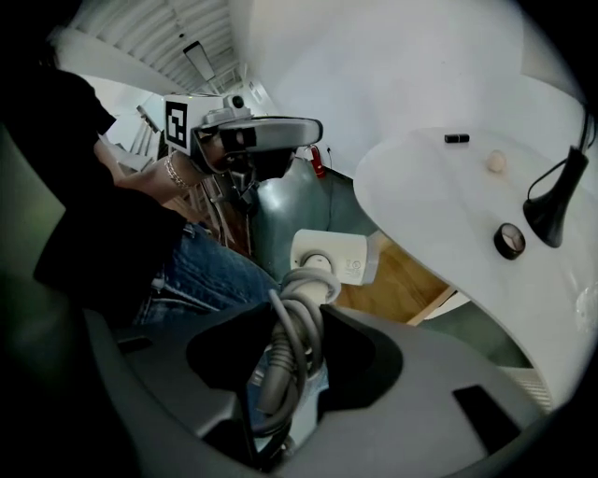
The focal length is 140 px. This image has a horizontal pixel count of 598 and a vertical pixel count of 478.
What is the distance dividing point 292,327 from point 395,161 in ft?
1.307

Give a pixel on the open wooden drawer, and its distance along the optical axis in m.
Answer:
(405,288), 0.311 m

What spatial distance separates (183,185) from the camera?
0.178 m

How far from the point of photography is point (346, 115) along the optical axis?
34.95 inches

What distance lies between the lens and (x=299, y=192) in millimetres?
2173

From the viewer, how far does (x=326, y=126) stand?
1.269 meters

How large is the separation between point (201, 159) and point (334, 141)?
162.6cm

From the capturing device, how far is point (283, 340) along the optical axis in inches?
3.04

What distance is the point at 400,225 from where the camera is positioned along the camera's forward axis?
0.627ft

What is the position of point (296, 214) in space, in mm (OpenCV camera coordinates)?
(-8, -274, 1873)

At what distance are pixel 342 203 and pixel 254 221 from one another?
143.1cm

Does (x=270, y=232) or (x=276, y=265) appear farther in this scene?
(x=270, y=232)

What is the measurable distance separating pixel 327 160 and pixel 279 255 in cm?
146.9

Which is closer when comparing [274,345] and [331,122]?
[274,345]

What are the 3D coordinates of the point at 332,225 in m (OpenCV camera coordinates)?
(0.374, -0.098, 1.472)

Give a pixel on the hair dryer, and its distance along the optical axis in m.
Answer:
[333, 257], 0.149 m

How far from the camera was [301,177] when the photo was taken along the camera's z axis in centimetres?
245.7

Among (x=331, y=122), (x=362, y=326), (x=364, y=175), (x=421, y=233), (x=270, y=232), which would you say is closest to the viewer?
(x=362, y=326)

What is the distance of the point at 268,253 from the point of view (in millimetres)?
1663
